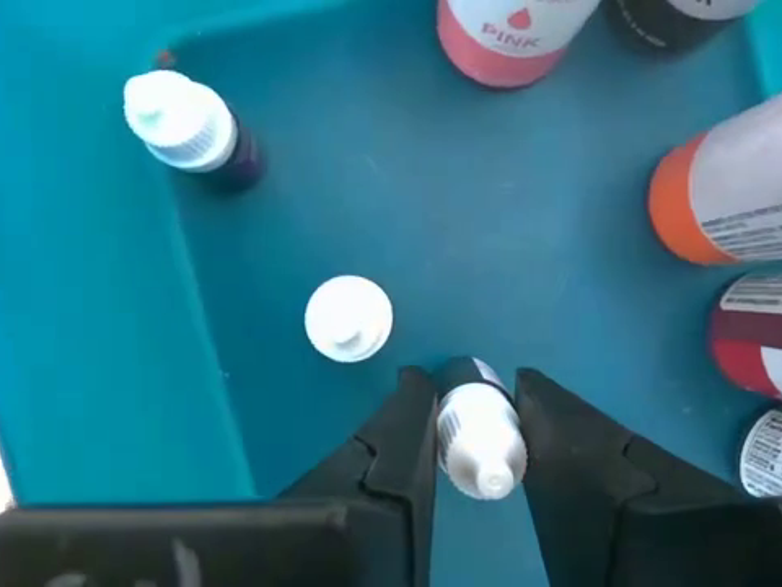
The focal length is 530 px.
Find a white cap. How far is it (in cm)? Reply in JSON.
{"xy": [347, 307], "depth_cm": 10.0}
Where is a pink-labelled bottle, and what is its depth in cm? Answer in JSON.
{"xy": [507, 38], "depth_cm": 11.5}
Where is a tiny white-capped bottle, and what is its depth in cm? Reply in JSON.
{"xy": [481, 455], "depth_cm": 9.0}
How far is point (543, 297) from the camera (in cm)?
14.9
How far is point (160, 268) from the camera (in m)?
0.132
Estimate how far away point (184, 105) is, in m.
0.098
